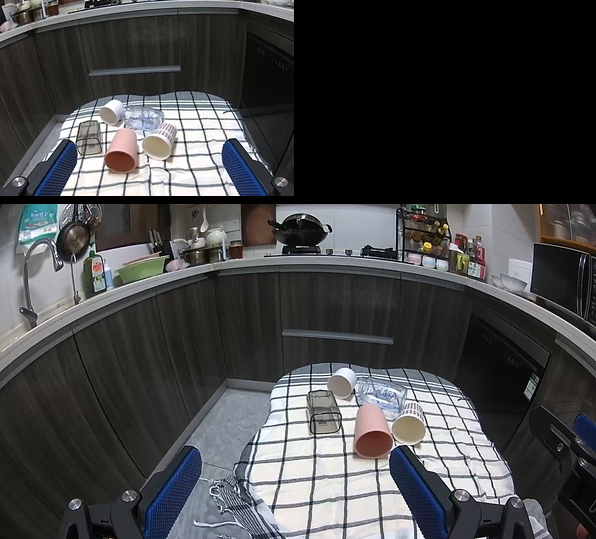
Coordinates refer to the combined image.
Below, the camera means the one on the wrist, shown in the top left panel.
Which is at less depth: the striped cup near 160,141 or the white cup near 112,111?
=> striped cup
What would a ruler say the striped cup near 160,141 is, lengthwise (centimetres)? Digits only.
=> 10.0
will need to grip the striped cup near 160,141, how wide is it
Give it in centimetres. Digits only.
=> 6.9
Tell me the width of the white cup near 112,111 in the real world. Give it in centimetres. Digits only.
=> 8.6
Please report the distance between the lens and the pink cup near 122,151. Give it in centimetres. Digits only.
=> 40.4
